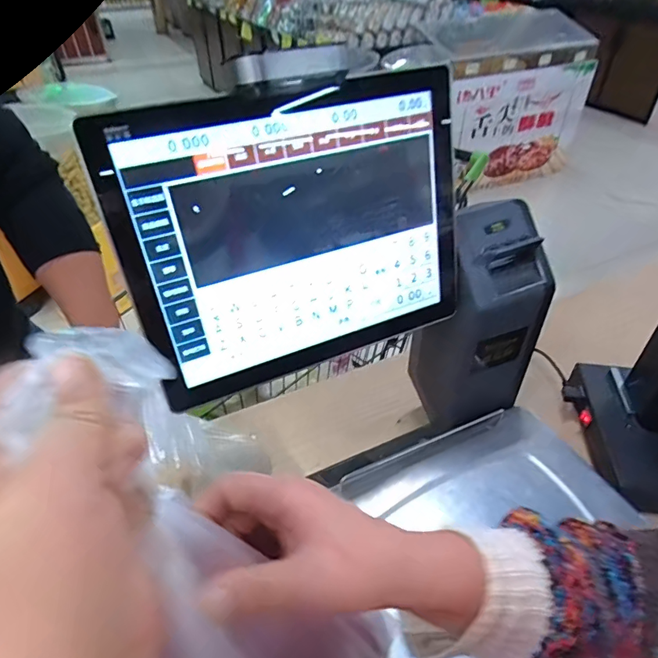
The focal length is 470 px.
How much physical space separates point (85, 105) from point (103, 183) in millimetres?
2283

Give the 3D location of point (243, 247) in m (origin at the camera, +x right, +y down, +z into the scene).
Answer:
(-0.167, -0.159, 0.912)

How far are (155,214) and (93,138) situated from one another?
0.071 m

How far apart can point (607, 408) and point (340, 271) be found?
54.3 cm

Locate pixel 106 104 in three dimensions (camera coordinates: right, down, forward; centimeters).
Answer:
(-108.6, -109.7, 227.4)

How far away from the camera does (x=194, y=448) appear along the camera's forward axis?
0.544 metres

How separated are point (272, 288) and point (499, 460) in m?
0.393

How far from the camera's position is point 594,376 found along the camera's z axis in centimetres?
79.5

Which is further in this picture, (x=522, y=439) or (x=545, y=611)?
(x=522, y=439)

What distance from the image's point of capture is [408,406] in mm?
845

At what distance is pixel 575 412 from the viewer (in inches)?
31.97

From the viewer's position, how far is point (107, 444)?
16.3cm

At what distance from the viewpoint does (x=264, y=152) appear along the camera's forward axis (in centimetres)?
41.8

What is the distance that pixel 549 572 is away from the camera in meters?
0.284

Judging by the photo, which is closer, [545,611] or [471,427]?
[545,611]

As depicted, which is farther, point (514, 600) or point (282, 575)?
point (514, 600)

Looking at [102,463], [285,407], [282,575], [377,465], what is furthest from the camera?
[285,407]

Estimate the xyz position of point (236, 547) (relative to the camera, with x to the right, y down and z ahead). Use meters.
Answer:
(-0.046, 0.110, 0.234)

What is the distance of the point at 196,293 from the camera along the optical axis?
0.435 m

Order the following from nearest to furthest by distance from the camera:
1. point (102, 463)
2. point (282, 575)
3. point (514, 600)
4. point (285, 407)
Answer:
point (102, 463) → point (282, 575) → point (514, 600) → point (285, 407)

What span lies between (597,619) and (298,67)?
425 mm

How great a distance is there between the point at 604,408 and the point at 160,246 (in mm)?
713

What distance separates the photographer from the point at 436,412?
0.734m
